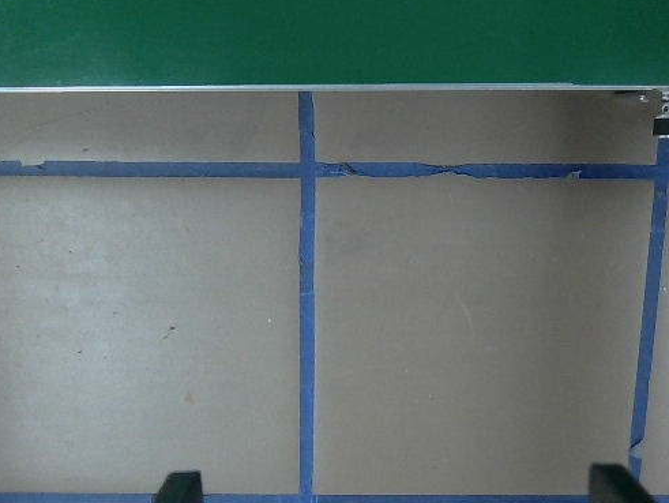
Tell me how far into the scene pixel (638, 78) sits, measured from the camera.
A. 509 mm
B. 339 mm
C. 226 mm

B

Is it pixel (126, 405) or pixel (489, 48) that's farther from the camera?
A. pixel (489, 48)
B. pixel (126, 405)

B

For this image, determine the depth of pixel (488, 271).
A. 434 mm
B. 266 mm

A

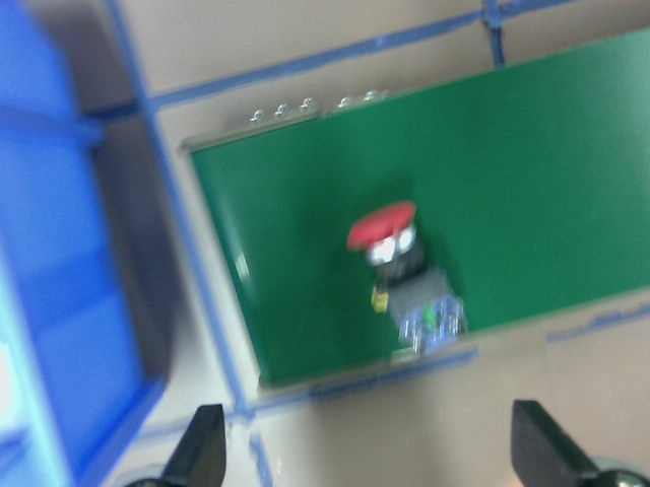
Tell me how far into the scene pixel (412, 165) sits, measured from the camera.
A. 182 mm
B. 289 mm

B

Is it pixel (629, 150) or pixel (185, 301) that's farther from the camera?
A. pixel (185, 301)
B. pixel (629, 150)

A

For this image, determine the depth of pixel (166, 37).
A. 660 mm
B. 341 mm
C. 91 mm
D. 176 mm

B

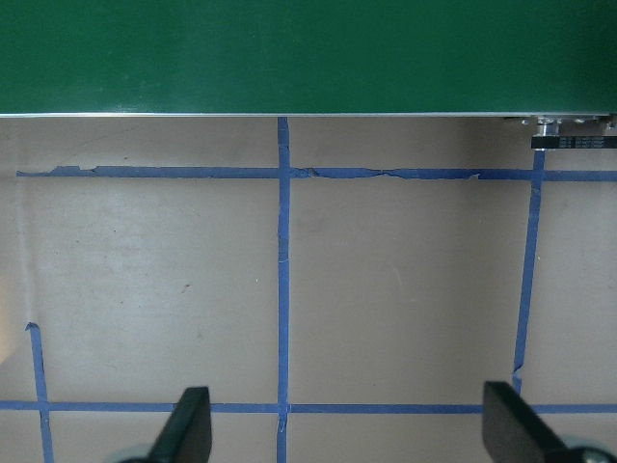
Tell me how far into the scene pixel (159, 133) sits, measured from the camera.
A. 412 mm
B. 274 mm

A

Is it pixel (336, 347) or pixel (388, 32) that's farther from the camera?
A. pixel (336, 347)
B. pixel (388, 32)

A

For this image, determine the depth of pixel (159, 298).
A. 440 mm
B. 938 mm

A

